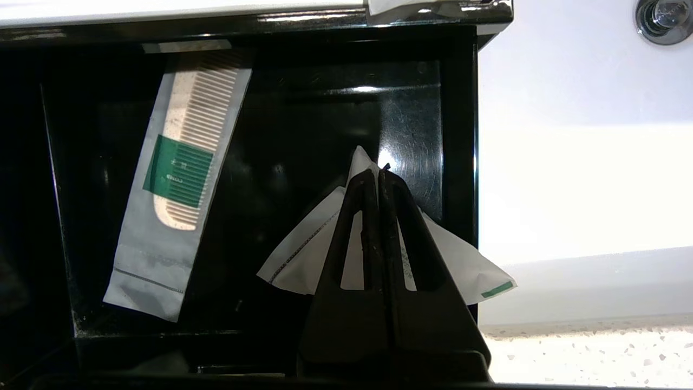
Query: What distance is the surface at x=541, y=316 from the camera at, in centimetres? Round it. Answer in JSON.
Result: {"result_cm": 21}
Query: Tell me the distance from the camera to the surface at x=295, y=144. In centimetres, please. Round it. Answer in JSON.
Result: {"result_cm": 17}
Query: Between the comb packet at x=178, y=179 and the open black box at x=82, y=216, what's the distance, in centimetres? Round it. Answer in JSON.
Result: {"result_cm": 6}
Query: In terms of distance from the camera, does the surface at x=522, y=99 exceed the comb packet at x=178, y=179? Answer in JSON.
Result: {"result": true}
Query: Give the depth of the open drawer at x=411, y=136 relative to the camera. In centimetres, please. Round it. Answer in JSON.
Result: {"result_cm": 17}
